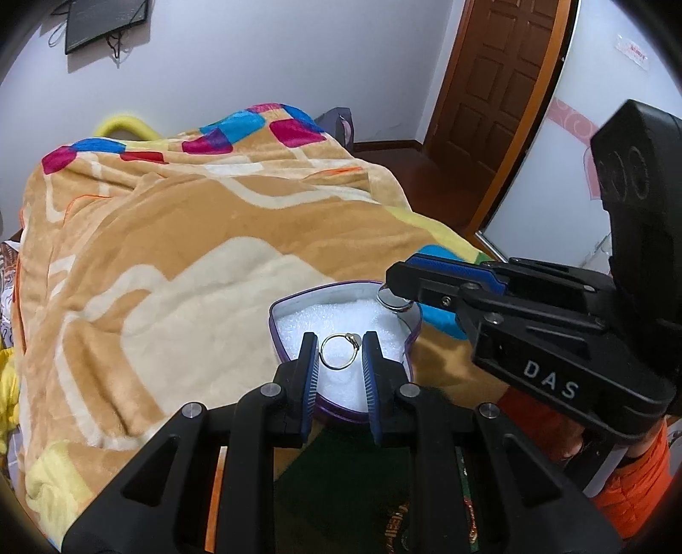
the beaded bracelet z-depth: not in this picture
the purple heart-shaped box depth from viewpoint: 15.3 centimetres
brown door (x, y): (490,77)
